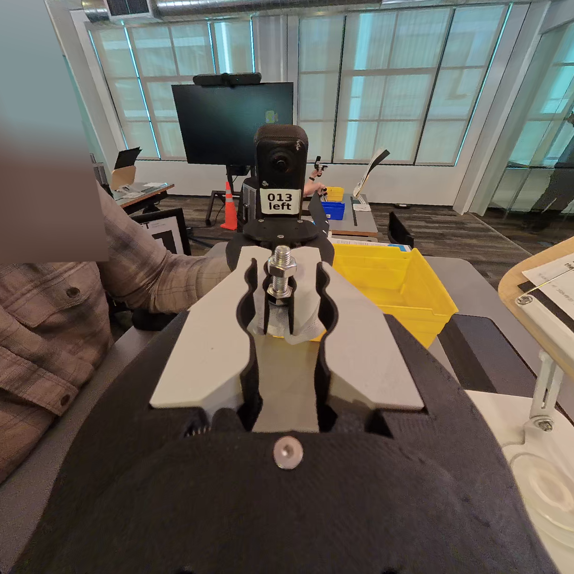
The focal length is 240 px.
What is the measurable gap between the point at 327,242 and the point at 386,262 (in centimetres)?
35.8

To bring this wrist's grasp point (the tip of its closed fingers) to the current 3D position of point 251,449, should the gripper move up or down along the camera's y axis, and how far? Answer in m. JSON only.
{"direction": "down", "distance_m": 0.049}

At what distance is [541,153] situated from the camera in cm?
396.4

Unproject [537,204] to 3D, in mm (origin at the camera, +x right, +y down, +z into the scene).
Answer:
(4289, -1406, 4125)

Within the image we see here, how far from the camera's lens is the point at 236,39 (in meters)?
3.890

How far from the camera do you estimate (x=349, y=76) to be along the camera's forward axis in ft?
13.297

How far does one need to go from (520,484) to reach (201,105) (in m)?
4.241

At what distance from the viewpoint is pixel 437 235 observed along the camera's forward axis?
145.24 inches

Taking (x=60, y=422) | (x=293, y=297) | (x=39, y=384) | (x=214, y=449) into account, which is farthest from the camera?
(x=60, y=422)

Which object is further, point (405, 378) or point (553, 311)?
point (553, 311)

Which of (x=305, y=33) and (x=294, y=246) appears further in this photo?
(x=305, y=33)

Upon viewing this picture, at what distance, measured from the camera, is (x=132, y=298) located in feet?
1.409

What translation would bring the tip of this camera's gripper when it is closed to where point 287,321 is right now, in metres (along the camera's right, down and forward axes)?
(0.000, 0.039, 0.015)

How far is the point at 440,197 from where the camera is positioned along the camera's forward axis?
474.6 cm

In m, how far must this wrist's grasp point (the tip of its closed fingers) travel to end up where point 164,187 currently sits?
3.309

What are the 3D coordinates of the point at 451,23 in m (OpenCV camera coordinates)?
(2.423, -3.868, 3.539)

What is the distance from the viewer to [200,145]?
3533mm

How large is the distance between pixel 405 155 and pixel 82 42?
5881mm

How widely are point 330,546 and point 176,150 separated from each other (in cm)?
613.7

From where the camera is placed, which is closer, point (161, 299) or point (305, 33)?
point (161, 299)

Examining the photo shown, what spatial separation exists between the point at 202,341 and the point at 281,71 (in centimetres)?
527.7

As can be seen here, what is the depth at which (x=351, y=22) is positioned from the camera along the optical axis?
3.694m

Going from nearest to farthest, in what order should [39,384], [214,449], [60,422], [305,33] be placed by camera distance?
1. [214,449]
2. [39,384]
3. [60,422]
4. [305,33]

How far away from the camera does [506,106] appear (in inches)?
142.57

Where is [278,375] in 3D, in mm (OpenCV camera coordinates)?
(-13, 138, 374)

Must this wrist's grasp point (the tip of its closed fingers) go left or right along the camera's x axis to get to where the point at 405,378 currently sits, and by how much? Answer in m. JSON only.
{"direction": "right", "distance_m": 0.034}

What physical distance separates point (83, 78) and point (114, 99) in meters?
0.555
